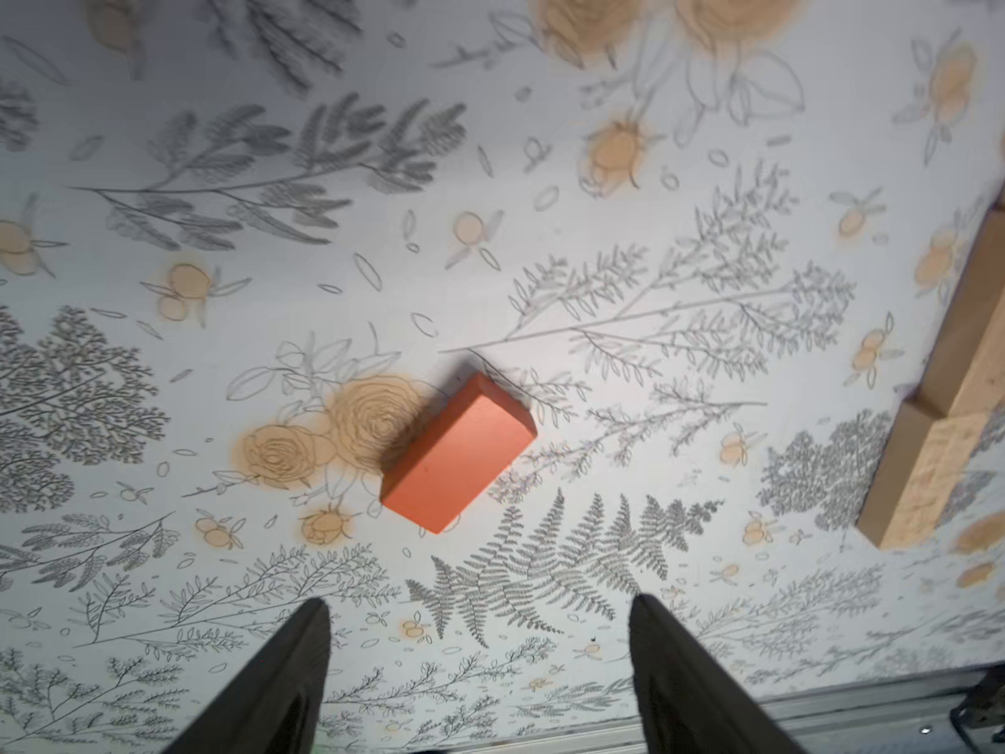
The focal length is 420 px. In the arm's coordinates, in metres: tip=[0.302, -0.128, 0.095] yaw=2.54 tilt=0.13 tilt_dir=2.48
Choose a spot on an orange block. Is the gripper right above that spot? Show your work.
Orange block: pixel (477, 435)
Where the gripper would land: (449, 437)
Error right in the image ≈ 0.011 m
Error up in the image ≈ 0.000 m
Image right, in the arm's axes = (cos(yaw), sin(yaw)) = (cos(2.54), sin(2.54)) = (-0.824, 0.566)
Image up, in the arm's axes = (-sin(yaw), cos(yaw)) = (-0.566, -0.824)
Move = error right × image right + error up × image up = 0.011 × (-0.824, 0.566) + 0.000 × (-0.566, -0.824) = (-0.009, 0.006) m
Goal = tip + move = (0.302, -0.128) + (-0.009, 0.006) = (0.293, -0.122) m
Length of the move = √((-0.009)² + 0.006²) = 0.011 m
Lined up (within 0.02 m)? 0.011 < 0.02, so yes
